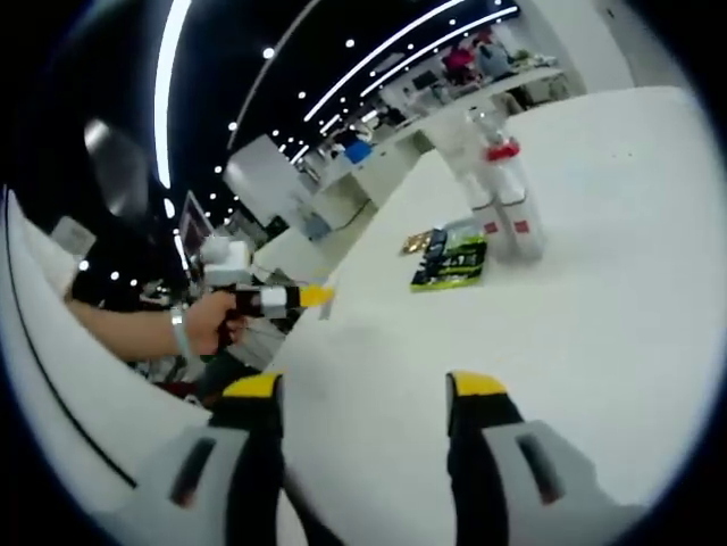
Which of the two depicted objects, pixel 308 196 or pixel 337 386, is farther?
pixel 308 196

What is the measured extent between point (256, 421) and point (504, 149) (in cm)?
27.7

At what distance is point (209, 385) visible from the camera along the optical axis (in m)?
1.158

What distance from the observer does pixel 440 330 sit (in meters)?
0.259

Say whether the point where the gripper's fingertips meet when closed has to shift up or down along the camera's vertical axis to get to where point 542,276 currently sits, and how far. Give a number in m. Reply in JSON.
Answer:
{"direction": "up", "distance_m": 0.049}

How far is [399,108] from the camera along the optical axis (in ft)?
15.660

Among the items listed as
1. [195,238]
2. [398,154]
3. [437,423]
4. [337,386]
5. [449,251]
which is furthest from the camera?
[398,154]

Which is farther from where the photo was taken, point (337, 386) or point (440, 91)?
point (440, 91)

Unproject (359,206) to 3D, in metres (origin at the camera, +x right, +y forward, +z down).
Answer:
(-0.096, 3.897, -1.076)

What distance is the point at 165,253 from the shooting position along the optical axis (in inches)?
140.16

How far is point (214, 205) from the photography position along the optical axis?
4.630 m

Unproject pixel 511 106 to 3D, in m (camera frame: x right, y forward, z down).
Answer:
(2.017, 2.217, -2.262)

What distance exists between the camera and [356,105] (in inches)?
185.79

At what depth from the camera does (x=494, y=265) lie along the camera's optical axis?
26.9cm

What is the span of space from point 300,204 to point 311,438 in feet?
14.722

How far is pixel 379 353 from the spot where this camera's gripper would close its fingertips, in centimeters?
17.6

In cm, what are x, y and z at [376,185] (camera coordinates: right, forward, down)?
(14.1, 284.4, -105.7)

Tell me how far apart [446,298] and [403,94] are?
6033 mm

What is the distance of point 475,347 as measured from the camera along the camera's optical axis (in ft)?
0.693

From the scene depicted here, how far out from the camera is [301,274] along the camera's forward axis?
2.003 m

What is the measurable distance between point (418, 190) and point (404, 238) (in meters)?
0.243

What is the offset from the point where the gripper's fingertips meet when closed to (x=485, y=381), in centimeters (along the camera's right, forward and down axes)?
(4.1, -4.2, -0.7)

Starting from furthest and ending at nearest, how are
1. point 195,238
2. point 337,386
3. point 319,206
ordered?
point 319,206 → point 195,238 → point 337,386

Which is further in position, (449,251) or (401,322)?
(449,251)

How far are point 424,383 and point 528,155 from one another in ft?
1.660

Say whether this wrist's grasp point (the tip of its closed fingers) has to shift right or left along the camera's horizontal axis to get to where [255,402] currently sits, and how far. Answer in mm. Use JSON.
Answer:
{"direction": "left", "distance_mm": 55}

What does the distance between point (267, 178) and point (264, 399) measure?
4.818 meters
